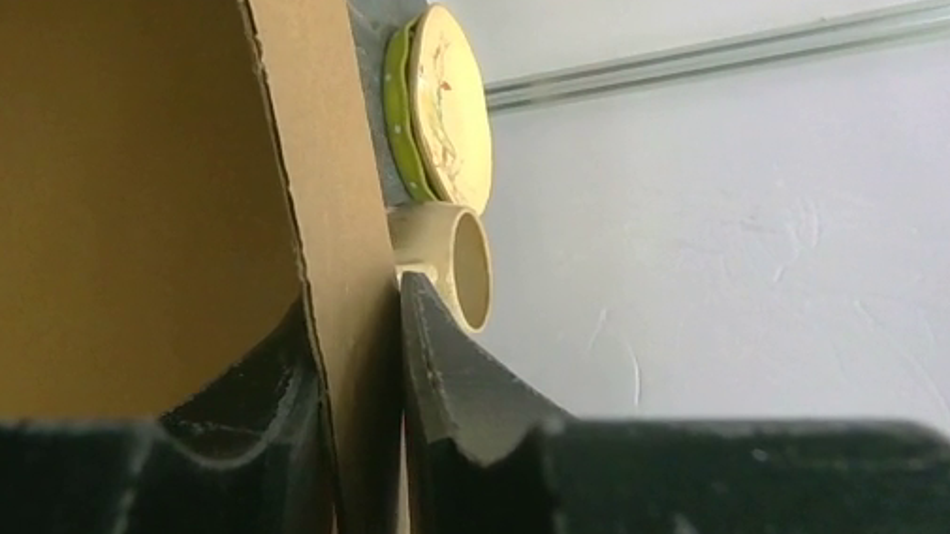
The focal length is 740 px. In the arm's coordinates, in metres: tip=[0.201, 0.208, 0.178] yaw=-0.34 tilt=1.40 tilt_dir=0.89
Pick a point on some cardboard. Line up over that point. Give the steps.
Cardboard: at (76, 145)
Spot straight below the gripper: (94, 314)
Gap right in the picture ≈ -0.016 m
Gap up in the picture ≈ 0.039 m
Picture right, in the arm's axes = (cos(yaw), sin(yaw)) = (cos(-0.34), sin(-0.34)) = (0.943, -0.333)
Picture up, in the arm's axes = (-sin(yaw), cos(yaw)) = (0.333, 0.943)
Move = gap right × picture right + gap up × picture up = -0.016 × (0.943, -0.333) + 0.039 × (0.333, 0.943) = (-0.002, 0.042) m
Goal = tip + move = (0.201, 0.208) + (-0.002, 0.042) = (0.199, 0.250) m
Distance to move = √((-0.002)² + 0.042²) = 0.042 m
Lined up to begin with (within 0.02 m)? 0.042 ≥ 0.02, so no
